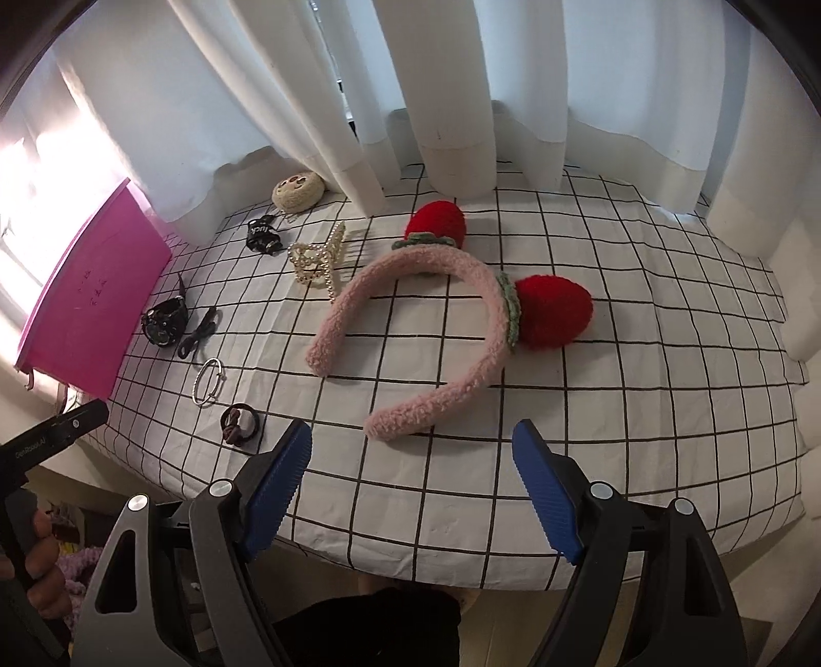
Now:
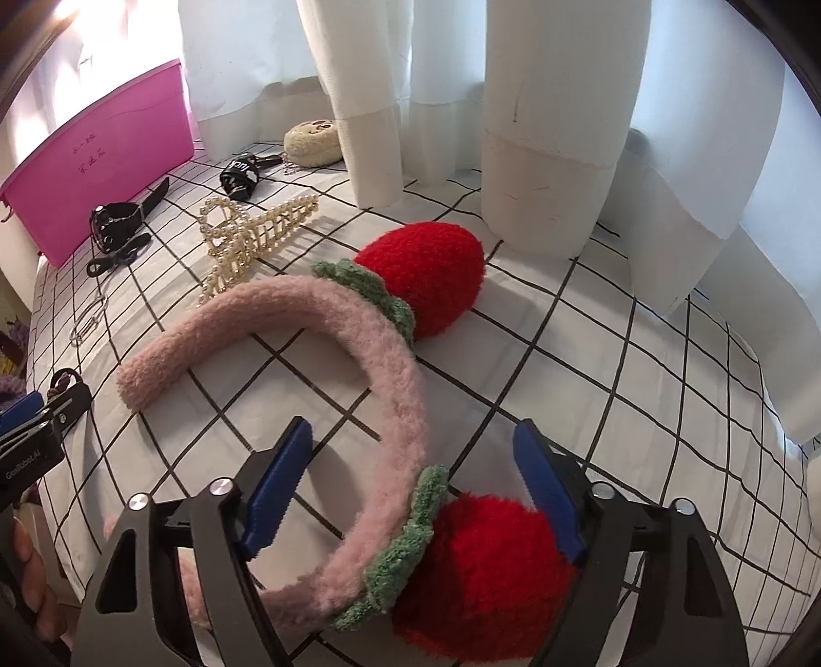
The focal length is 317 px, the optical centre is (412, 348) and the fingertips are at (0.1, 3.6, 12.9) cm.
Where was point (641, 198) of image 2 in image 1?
[513, 137]
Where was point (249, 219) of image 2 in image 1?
[321, 247]
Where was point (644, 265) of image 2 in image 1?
[531, 173]
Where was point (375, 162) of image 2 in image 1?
[367, 187]
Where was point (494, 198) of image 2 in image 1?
[441, 178]
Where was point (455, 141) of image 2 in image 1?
[395, 156]
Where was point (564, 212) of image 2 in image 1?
[480, 169]
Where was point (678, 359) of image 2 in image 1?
[574, 208]
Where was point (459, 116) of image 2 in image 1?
[390, 139]
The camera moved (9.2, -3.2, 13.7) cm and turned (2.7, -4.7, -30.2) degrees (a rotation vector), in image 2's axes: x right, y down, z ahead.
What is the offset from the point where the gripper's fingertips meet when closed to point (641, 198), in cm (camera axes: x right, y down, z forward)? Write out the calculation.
Same point in image 1: (513, 137)
Lens distortion: too large to triangulate
Depth by eye: about 16.0 cm
Right of the camera: about 16.1 cm
Down from the camera: about -10.5 cm
From the fingertips = (right, down, depth) - fingertips = (16.1, -10.5, 16.0) - (0.1, 3.6, 12.9) = (16.0, -14.1, 3.1) cm
Between the fingers? no
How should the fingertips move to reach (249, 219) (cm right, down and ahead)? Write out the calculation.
Same point in image 1: (321, 247)
Lens distortion: too large to triangulate
Depth by eye: about 15.8 cm
Right of the camera: about -9.6 cm
Down from the camera: about -7.6 cm
From the fingertips = (right, down, depth) - fingertips = (-9.6, -7.6, 15.8) - (0.1, 3.6, 12.9) = (-9.7, -11.2, 2.9) cm
Between the fingers? no
